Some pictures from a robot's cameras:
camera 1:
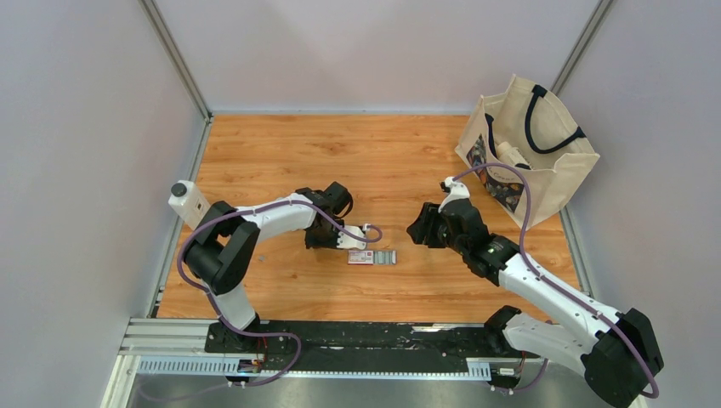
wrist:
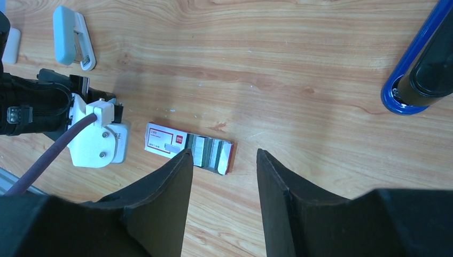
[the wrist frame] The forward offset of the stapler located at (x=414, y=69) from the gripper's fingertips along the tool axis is 46 mm.
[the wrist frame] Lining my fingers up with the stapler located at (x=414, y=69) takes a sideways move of 133 mm to the right.
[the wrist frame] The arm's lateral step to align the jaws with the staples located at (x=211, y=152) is 10 mm to the left.
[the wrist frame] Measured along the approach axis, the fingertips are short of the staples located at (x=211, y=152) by 73 mm.
